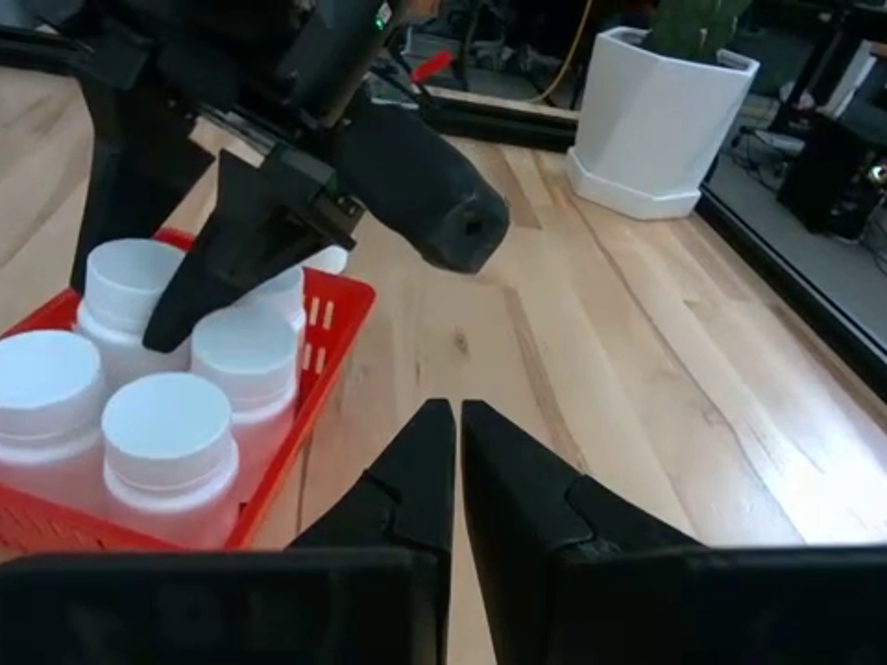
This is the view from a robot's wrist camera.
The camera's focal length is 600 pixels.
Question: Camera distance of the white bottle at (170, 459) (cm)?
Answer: Approximately 16.6cm.

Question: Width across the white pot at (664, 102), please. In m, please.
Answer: It measures about 0.124m.

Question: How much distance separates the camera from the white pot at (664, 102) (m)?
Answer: 0.493m or so.

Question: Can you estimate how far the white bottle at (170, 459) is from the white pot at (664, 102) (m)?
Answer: 0.481m

